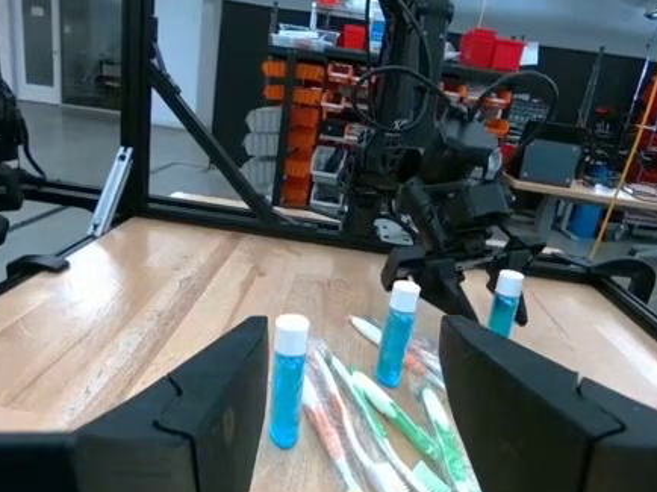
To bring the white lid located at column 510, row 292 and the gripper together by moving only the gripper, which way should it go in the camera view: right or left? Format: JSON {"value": "right"}
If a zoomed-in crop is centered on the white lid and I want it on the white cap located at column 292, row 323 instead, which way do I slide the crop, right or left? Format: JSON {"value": "left"}
